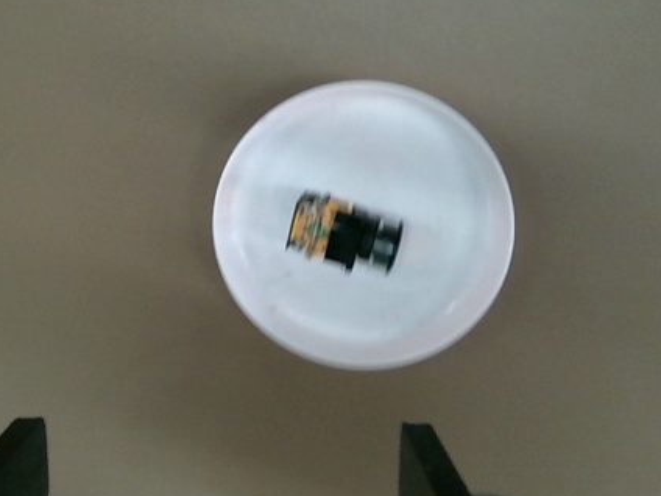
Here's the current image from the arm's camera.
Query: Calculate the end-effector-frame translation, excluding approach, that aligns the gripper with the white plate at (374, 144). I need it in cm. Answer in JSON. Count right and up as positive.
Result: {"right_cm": 7.7, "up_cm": 8.0}
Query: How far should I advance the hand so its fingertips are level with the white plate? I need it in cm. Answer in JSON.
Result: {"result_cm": 21.4}
